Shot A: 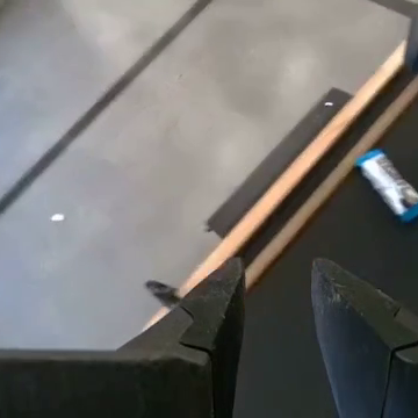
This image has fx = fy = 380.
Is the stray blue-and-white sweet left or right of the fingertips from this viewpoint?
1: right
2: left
1

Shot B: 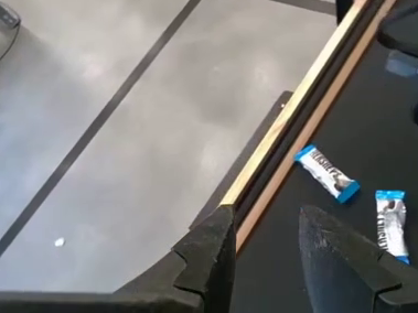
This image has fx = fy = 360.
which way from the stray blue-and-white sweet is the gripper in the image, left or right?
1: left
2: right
1

